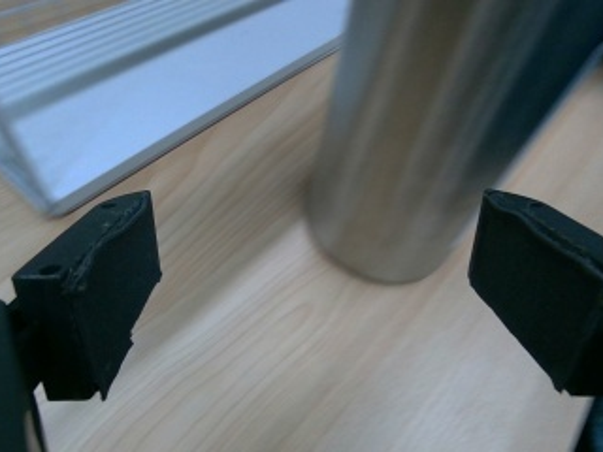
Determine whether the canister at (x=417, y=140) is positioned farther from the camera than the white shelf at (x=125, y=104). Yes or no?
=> No
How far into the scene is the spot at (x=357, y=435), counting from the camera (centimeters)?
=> The spot at (x=357, y=435) sits about 17.5 cm away.
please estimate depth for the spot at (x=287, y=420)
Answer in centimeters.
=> 17.4 cm, roughly.
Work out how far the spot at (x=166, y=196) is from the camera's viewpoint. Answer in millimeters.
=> 237 mm from the camera.
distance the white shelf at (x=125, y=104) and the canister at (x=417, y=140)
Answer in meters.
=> Roughly 0.193 m in a straight line.
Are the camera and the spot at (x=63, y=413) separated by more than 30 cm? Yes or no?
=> No
